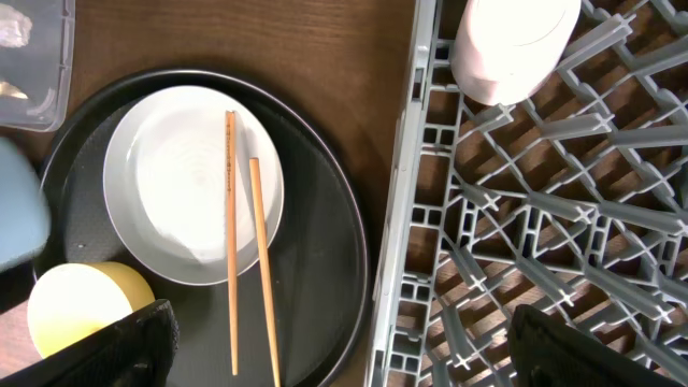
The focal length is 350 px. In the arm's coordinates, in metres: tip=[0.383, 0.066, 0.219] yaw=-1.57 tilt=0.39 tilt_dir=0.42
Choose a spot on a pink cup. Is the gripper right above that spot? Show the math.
Pink cup: at (511, 43)
Spot straight below the gripper: (383, 213)
Offset right in the image: about 0.074 m
Offset up in the image: about 0.111 m
Image right, in the arm's axes = (cos(yaw), sin(yaw)) = (cos(-1.57), sin(-1.57)) = (0.001, -1.000)
Image up, in the arm's axes = (-sin(yaw), cos(yaw)) = (1.000, 0.001)
Move = offset right * image right + offset up * image up = 0.074 * (0.001, -1.000) + 0.111 * (1.000, 0.001) = (0.111, -0.074) m
New position = tip + move = (0.383, 0.066) + (0.111, -0.074) = (0.494, -0.008) m
Length of the move = sqrt(0.111^2 + (-0.074)^2) = 0.133 m
Lined up (within 0.02 m)? 0.133 >= 0.02, so no
